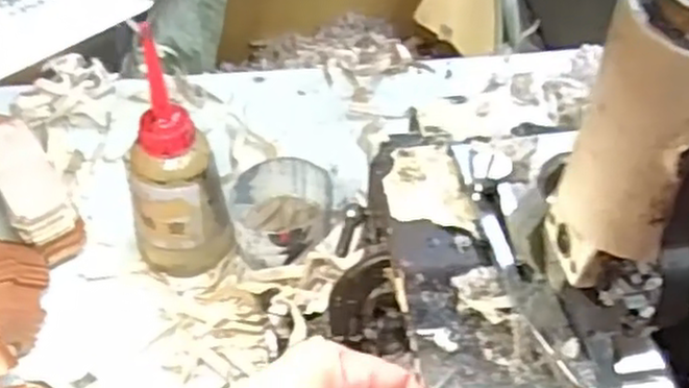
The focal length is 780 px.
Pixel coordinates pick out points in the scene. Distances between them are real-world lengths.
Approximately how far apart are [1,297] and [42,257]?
4.1 cm

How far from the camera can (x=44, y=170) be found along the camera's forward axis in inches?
20.55

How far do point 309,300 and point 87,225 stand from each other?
192mm

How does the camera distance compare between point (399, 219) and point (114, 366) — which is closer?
point (399, 219)

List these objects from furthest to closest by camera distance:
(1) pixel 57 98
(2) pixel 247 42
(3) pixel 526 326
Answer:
(2) pixel 247 42 > (1) pixel 57 98 > (3) pixel 526 326

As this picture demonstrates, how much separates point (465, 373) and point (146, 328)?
245mm

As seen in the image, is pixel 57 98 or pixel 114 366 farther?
pixel 57 98

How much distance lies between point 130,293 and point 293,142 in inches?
7.31

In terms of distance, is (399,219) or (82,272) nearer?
(399,219)

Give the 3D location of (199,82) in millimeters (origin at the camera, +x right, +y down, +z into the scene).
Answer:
(-122, -93, 648)

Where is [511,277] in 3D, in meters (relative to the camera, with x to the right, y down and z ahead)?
(0.075, 0.038, 0.358)

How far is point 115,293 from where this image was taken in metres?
0.51

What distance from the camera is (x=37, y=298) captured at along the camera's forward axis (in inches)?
19.32

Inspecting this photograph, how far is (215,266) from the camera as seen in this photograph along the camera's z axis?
530mm

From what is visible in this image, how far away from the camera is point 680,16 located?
225mm

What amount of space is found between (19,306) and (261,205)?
0.18 metres

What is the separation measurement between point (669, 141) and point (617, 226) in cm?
4.2

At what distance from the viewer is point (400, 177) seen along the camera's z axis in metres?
0.41

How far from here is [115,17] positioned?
228 millimetres

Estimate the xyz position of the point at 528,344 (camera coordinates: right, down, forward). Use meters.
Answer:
(0.078, 0.064, 0.338)

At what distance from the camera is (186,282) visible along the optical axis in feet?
1.70

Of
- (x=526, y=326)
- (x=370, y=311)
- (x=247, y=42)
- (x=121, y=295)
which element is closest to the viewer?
(x=526, y=326)

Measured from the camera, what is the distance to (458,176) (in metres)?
0.41
